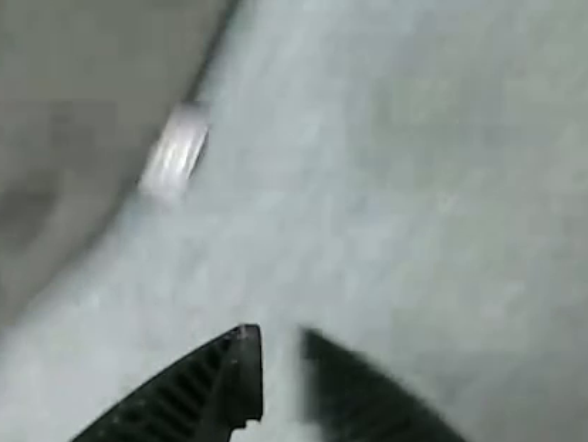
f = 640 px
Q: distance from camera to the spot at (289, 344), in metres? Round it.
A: The depth is 0.19 m.
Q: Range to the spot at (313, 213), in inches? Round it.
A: About 7 in from the camera.
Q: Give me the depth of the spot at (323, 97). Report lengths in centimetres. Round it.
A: 18 cm or so.
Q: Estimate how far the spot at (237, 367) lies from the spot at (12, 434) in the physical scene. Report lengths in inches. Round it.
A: Straight line: 4 in.
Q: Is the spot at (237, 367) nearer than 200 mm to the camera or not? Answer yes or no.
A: yes
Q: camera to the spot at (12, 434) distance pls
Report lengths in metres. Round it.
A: The spot at (12, 434) sits about 0.19 m away.
